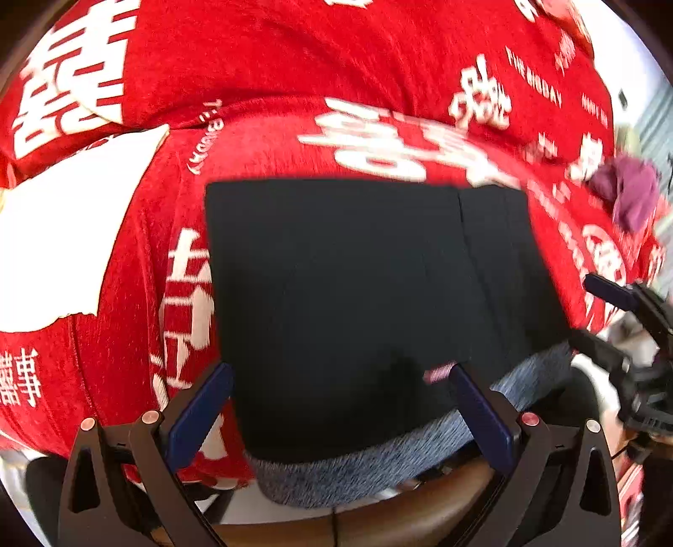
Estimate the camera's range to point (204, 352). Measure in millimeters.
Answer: 172 mm
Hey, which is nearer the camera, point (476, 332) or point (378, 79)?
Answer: point (476, 332)
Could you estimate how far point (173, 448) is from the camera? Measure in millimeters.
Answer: 56 mm
